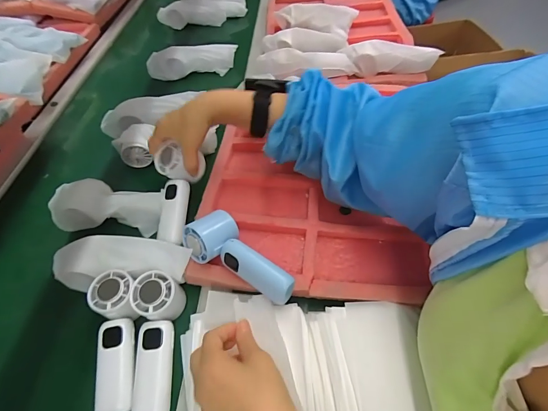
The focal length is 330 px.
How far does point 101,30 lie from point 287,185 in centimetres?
80.8

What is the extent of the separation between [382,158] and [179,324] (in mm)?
313

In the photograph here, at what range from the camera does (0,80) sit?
67.2 cm

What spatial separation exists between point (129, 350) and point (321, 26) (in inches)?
30.44

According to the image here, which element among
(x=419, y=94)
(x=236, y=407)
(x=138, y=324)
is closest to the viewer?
(x=236, y=407)

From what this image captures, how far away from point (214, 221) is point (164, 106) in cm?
31.2

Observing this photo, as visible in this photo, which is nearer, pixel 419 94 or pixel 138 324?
pixel 419 94

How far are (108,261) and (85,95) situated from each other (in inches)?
27.43

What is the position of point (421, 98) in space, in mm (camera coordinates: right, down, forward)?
(139, -101, 312)

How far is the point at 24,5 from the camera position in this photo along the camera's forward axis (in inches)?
33.89

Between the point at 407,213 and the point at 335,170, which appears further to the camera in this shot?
the point at 335,170

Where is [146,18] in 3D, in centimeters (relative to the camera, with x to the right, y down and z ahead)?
(-43.3, -63.1, 108.6)

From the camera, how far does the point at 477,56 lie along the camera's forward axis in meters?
1.075

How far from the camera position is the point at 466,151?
0.224 metres

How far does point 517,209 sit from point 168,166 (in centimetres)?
40.9

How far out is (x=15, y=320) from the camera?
19.16 inches

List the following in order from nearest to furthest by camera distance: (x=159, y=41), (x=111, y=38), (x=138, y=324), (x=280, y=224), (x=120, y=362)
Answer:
(x=120, y=362), (x=138, y=324), (x=280, y=224), (x=111, y=38), (x=159, y=41)

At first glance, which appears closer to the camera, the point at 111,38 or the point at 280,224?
the point at 280,224

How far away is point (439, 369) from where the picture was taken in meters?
0.275

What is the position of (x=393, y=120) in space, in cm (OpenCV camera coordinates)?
(11.9, -8.6, 33.2)

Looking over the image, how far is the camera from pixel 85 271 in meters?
0.409

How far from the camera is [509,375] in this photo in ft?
0.687

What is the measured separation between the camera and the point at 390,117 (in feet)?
1.101
